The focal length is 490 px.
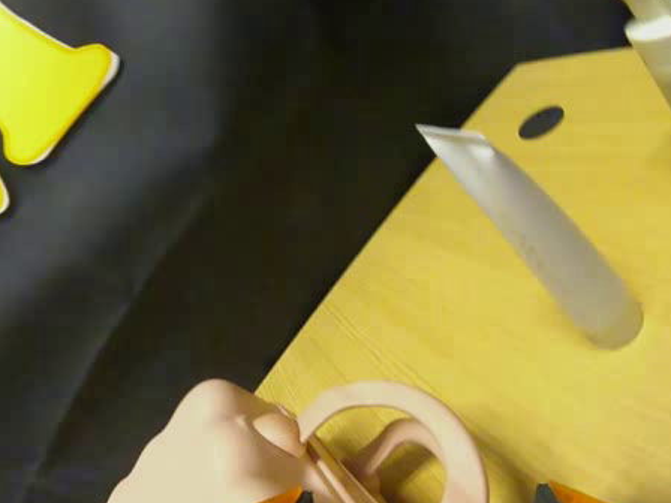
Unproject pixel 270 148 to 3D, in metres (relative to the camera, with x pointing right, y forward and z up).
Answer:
(-0.062, 0.425, 0.107)

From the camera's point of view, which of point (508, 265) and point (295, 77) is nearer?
point (508, 265)

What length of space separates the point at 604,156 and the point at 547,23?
0.40 metres

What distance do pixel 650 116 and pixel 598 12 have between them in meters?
0.46

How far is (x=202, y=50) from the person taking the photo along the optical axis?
369 millimetres

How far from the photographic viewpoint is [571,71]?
16.66 inches

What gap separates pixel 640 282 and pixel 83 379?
18.12 inches

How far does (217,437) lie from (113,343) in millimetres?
264

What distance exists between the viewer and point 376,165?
49.5cm

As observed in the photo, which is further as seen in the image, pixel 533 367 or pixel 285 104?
pixel 285 104

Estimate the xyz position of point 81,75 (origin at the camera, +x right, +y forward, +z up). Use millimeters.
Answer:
(-221, 334, 170)

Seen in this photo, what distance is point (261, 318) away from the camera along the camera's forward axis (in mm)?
444

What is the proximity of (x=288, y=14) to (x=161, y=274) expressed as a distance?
0.988 ft

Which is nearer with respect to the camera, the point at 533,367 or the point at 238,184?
the point at 533,367

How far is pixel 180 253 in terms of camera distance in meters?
0.40

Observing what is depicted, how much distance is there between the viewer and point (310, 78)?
17.36 inches

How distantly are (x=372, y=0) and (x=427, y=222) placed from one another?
311 millimetres

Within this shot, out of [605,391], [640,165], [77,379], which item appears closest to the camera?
[605,391]

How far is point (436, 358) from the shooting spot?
301 millimetres

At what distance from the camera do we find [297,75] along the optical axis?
43.1cm

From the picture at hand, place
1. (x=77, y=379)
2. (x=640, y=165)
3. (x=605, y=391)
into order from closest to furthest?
1. (x=605, y=391)
2. (x=640, y=165)
3. (x=77, y=379)

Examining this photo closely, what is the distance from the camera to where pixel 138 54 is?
350 mm

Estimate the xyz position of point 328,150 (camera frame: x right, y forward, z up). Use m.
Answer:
(-0.009, 0.461, 0.113)
